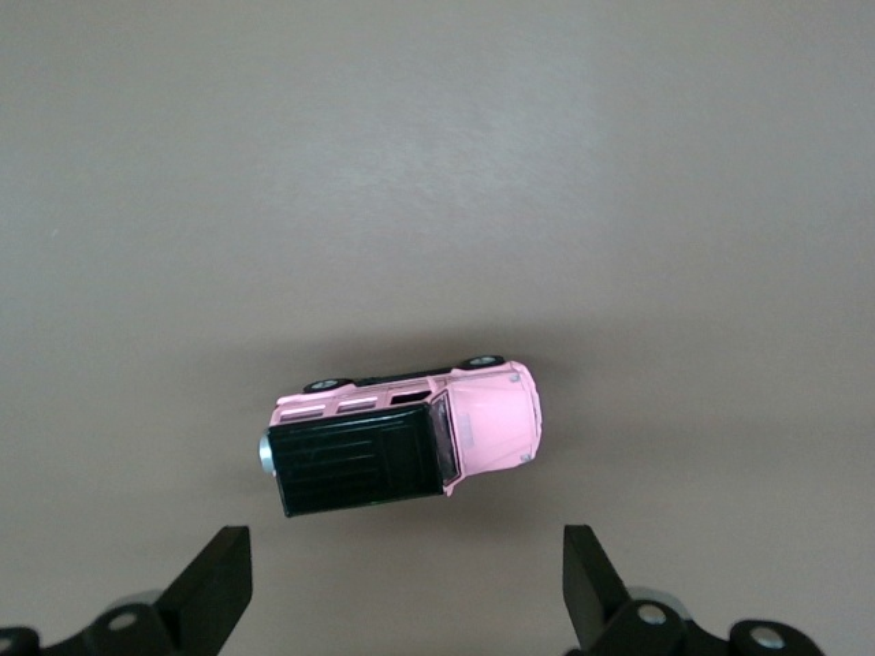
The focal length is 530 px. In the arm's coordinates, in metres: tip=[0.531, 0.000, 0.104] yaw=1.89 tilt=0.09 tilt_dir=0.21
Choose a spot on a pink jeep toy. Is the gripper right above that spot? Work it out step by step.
Pink jeep toy: at (402, 440)
Spot straight below the gripper: (419, 452)
Error right in the picture ≈ -0.007 m
Error up in the picture ≈ 0.004 m
Picture right, in the arm's axes = (cos(yaw), sin(yaw)) = (cos(1.89), sin(1.89)) = (-0.314, 0.949)
Picture up, in the arm's axes = (-sin(yaw), cos(yaw)) = (-0.949, -0.314)
Move = error right × picture right + error up × picture up = -0.007 × (-0.314, 0.949) + 0.004 × (-0.949, -0.314) = (-0.002, -0.008) m
Goal = tip + move = (0.531, 0.000) + (-0.002, -0.008) = (0.529, -0.008) m
Distance to move = √((-0.002)² + (-0.008)²) = 0.008 m
Lined up (within 0.02 m)? 0.008 < 0.02, so yes
